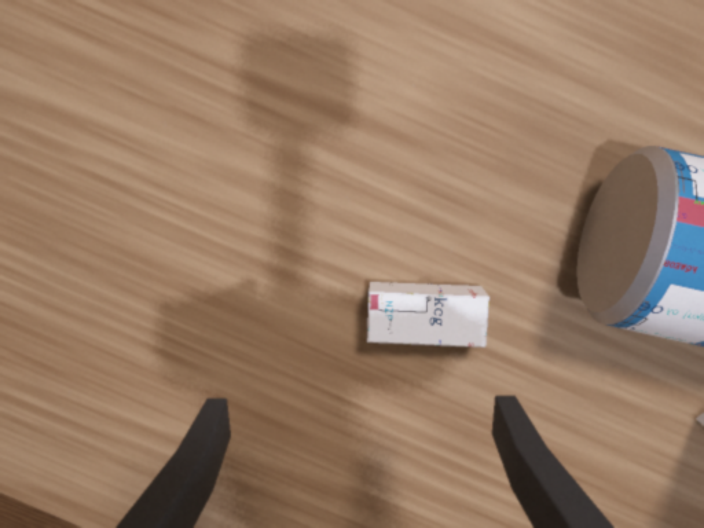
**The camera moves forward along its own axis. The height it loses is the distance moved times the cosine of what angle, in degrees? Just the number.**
11

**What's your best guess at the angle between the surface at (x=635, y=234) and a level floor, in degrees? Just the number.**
90

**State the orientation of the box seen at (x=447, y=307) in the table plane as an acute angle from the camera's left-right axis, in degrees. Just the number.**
2

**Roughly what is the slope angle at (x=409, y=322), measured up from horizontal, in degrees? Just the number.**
0

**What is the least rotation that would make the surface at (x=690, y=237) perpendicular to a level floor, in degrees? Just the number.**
82

